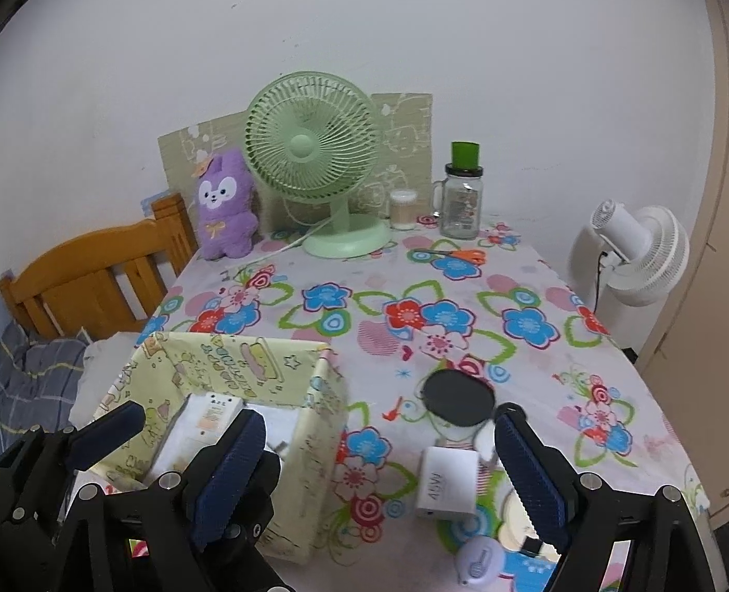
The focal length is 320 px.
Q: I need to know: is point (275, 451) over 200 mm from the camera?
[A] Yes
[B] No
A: A
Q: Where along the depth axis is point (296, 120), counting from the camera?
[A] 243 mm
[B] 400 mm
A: B
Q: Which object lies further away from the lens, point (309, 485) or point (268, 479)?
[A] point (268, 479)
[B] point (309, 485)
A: B
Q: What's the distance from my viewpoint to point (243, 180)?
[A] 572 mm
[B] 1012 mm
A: A
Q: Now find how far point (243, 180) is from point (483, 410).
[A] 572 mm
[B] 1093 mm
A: A
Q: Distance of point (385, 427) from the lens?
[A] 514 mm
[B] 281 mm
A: B
